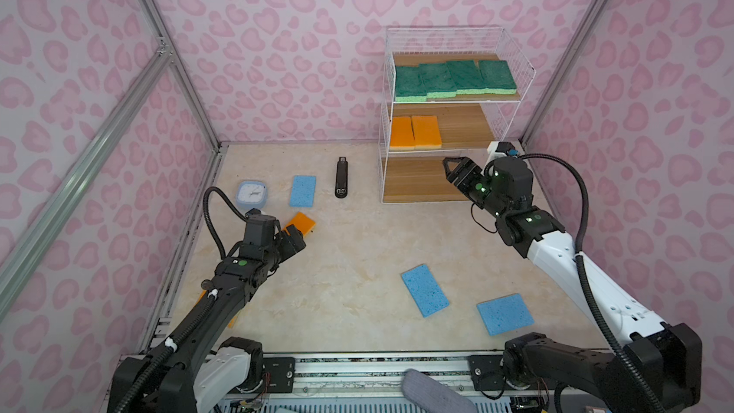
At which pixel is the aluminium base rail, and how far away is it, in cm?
(449, 373), 76.1 cm
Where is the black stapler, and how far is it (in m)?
(342, 178), 1.082 m
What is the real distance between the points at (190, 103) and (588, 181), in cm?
127.3
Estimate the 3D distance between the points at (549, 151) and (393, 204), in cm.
59.5
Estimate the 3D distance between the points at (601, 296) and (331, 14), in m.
0.870
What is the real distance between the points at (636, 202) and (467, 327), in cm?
51.9
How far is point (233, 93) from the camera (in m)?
1.103
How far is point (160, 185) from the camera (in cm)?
94.5
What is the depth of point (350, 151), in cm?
121.2
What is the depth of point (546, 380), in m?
0.737
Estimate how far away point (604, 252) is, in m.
0.897
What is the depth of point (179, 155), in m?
1.045
